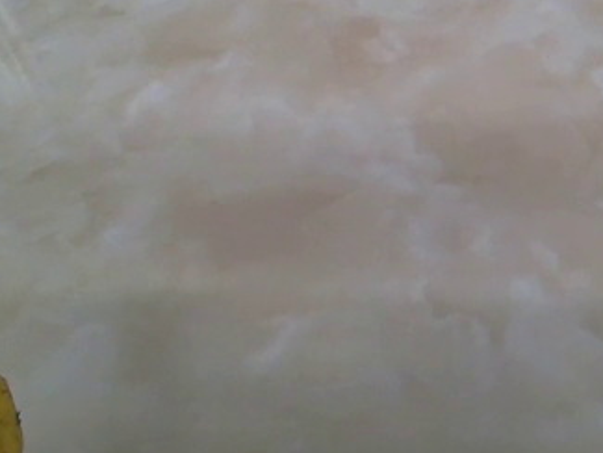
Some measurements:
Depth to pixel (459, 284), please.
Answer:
~0.19 m.
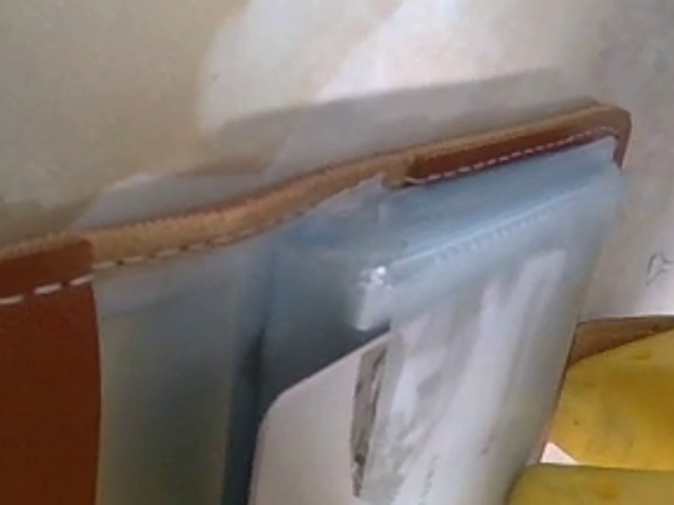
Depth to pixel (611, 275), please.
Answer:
~0.18 m.
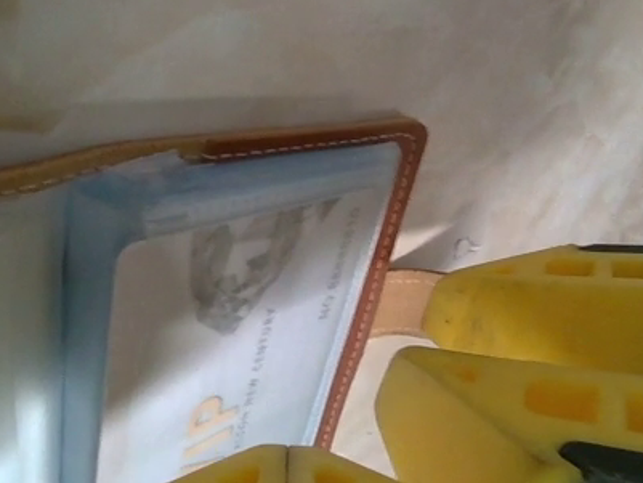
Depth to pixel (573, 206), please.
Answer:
~0.24 m.
